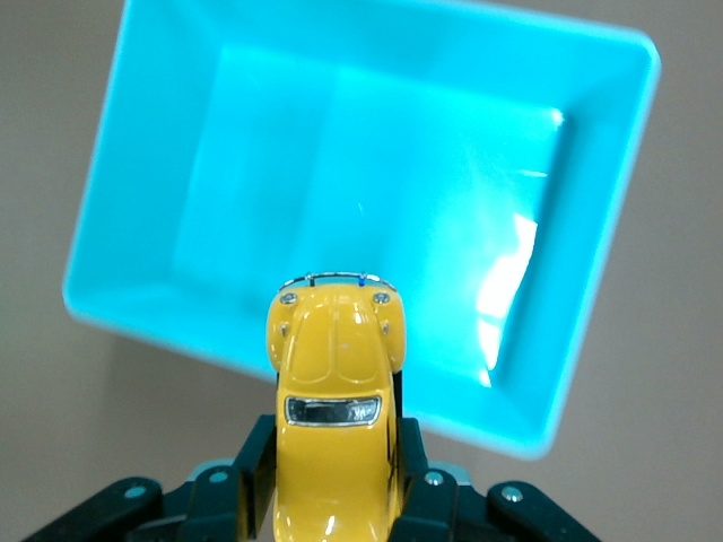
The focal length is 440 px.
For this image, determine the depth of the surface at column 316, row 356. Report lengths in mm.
140 millimeters from the camera.
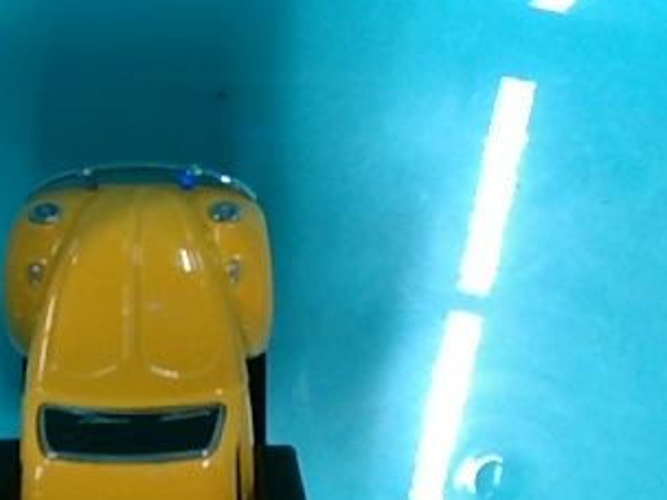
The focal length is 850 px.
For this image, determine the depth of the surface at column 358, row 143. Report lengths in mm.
178 millimeters from the camera.
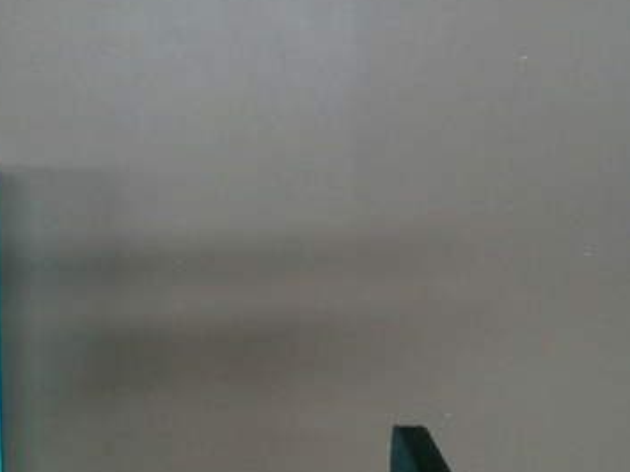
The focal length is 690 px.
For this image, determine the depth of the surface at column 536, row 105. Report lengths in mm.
590 millimeters from the camera.
